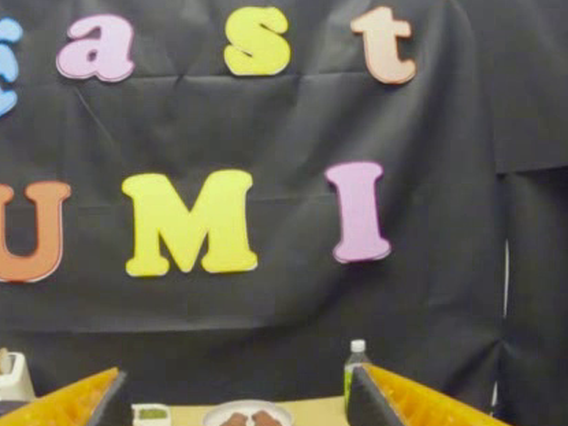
* **the small divided dish seen at <148, 418>–the plate seen at <247, 425> distance:** 22.9 centimeters
* **the spot at <459, 254> → the spot at <212, 148> length:** 80.5 centimeters
* **nearer item, the spot at <522, 177> vs the small divided dish seen at <148, 418>:** The small divided dish seen at <148, 418>
